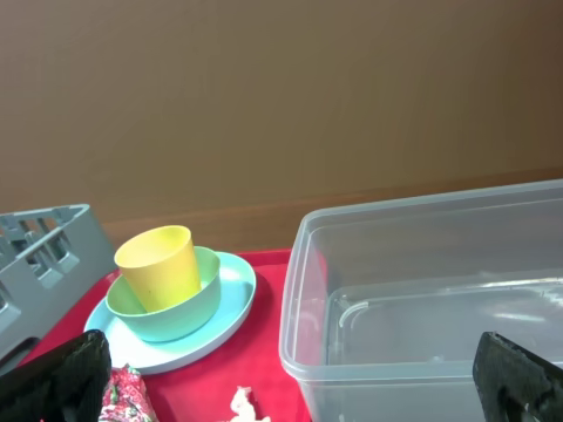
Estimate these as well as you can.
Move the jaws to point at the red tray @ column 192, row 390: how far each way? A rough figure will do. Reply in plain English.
To face the red tray head-on, the hand should translate 3 inches to the left and 8 inches down.

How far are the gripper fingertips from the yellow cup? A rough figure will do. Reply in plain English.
The separation between the fingertips and the yellow cup measures 11 inches.

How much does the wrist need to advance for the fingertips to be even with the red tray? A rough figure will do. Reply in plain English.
Projected onto the approach axis, the distance from the fingertips to the red tray comes to 6 inches.

